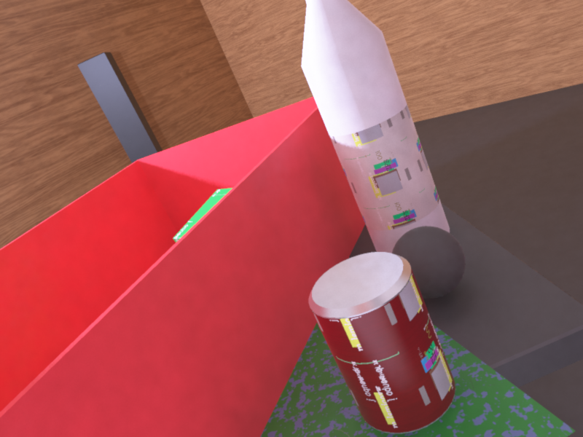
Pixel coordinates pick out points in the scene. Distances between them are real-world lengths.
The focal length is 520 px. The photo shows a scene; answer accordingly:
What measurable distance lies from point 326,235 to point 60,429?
37.0cm

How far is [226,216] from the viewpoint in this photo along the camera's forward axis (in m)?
0.44

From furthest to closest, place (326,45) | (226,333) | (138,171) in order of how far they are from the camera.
(138,171), (326,45), (226,333)

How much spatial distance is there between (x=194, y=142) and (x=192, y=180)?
73mm

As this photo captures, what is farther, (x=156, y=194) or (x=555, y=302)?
(x=156, y=194)

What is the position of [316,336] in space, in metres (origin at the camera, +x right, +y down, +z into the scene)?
(0.025, 0.116, 0.513)

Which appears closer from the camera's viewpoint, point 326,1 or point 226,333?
point 226,333

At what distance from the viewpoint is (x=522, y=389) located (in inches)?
48.34

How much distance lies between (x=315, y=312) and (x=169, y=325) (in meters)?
0.10

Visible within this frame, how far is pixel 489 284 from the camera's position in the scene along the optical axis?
1.557ft

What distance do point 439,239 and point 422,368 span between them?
149mm

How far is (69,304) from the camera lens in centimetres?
74.1

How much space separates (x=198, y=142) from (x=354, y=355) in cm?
58.4

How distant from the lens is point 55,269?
2.407 feet

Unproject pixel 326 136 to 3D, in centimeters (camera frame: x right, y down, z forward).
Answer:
(4.3, -10.3, 65.1)

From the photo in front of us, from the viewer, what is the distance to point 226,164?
33.41 inches

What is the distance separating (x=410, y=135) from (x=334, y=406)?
11.07 inches

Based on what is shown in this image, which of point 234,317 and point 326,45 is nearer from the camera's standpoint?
point 234,317

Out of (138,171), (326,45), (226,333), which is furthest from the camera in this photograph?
(138,171)

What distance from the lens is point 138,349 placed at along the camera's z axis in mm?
332

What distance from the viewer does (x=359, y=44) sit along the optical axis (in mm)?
493

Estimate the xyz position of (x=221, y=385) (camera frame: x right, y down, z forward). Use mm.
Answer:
(-53, 126, 392)

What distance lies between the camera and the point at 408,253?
46.3cm
